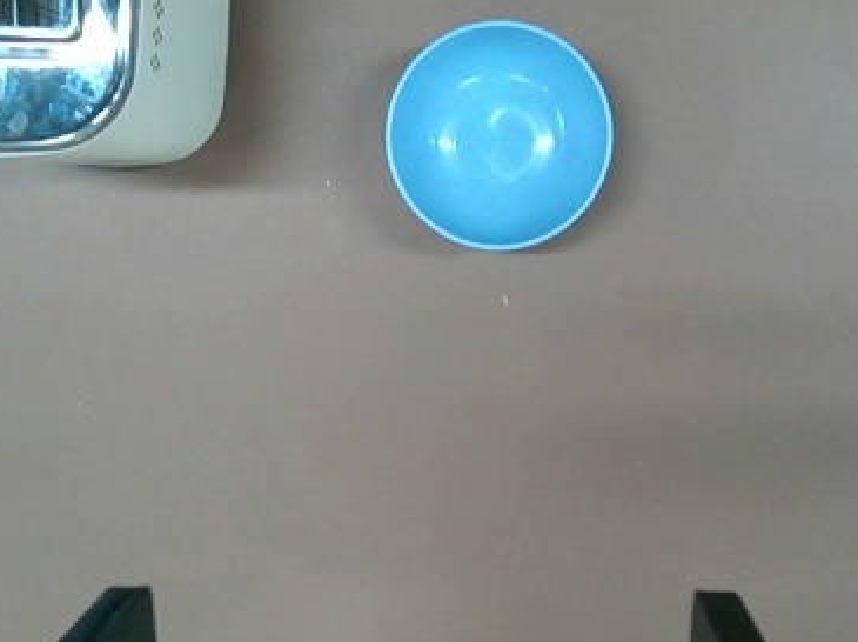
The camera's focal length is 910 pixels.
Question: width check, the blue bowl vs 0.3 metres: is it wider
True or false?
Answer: False

